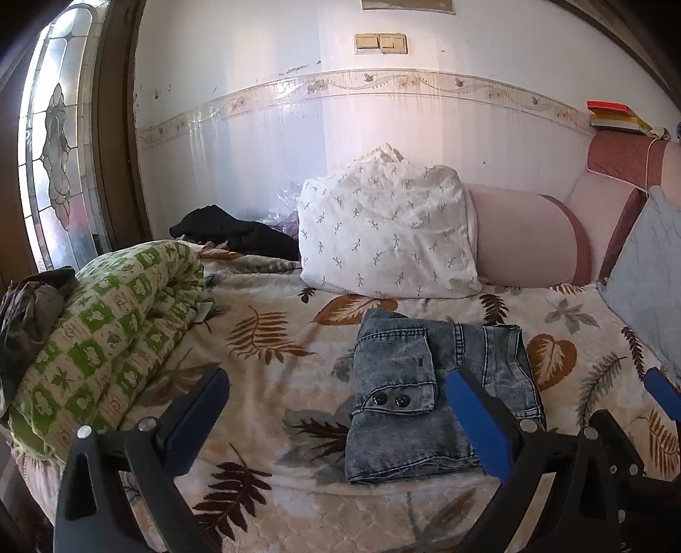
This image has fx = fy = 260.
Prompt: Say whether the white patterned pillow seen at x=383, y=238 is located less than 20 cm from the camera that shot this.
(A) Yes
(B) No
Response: B

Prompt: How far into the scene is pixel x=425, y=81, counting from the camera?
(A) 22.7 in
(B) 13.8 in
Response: A

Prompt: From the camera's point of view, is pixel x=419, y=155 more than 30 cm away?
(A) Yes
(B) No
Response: A

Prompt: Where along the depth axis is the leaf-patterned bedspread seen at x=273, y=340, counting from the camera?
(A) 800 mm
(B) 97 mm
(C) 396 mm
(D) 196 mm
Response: C

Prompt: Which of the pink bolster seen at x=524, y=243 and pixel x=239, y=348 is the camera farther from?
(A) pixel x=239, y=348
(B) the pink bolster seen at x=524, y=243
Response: B

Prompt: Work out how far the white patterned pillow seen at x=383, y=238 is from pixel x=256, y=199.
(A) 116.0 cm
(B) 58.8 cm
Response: B

